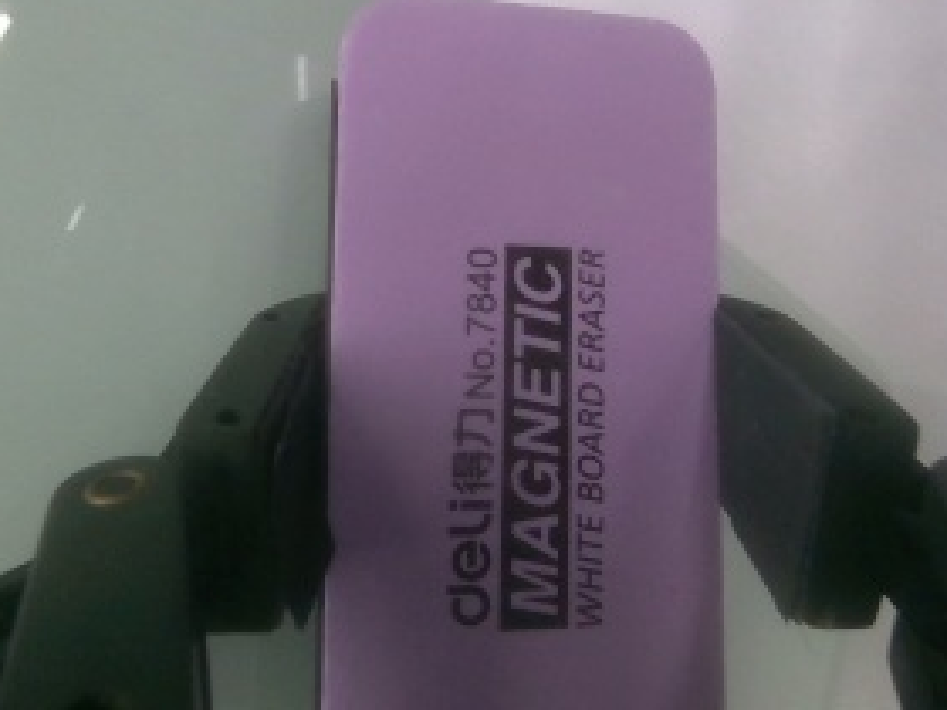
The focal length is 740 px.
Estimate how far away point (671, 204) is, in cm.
8.6
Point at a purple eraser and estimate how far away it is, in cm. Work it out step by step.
Position in the image: (525, 586)
Endpoints: (333, 353), (711, 353)
Span in the image = 711 - 333 = 378 px
Real span ≈ 4.3 cm
Depth = focal length × real span / span in the image = 740 × 4.3 / 378 = 8.4 cm
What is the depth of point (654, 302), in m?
0.085
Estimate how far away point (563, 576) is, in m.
0.079
